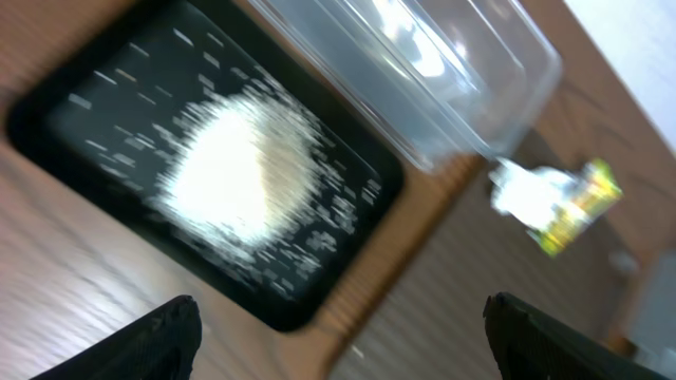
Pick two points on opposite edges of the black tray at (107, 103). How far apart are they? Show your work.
True size ≈ 28.5 cm
Edges: (85, 49), (362, 243)
Size in pixels = √((362 - 85)² + (243 - 49)²) = 338 px
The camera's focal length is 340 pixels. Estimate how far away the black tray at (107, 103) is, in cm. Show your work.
Distance = focal length × true size / size in pixels = 340 × 28.5 / 338 = 28.7 cm
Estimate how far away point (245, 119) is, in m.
0.312
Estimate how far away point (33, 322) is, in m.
0.254
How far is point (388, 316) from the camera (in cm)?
35.5
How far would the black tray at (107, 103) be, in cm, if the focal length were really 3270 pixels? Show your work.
Distance = focal length × true size / size in pixels = 3270 × 28.5 / 338 = 275.7 cm
